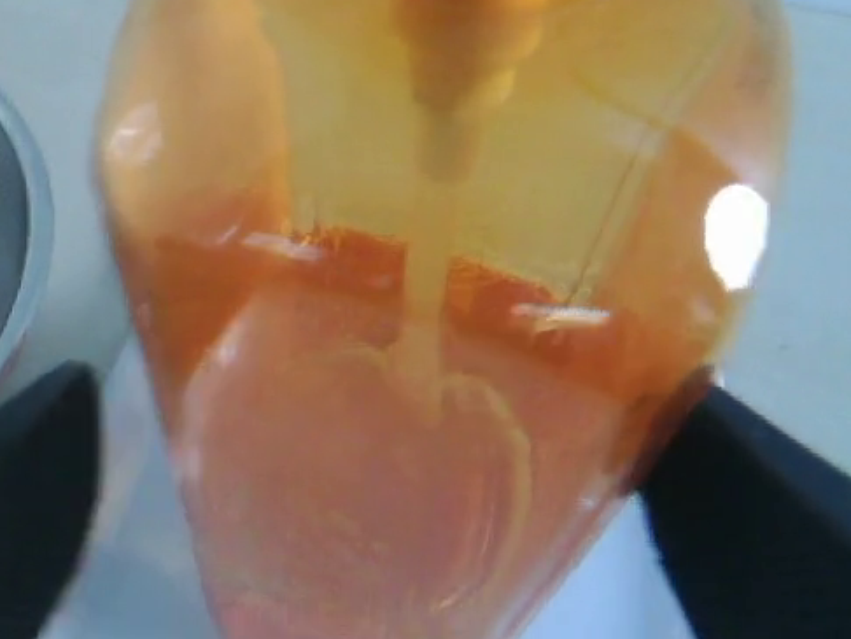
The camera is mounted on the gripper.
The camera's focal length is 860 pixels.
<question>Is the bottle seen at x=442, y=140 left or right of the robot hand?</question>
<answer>right</answer>
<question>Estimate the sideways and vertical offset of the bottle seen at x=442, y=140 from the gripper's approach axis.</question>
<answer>right by 33 millimetres; down by 38 millimetres</answer>
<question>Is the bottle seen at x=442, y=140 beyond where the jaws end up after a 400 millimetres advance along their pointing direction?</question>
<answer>nope</answer>
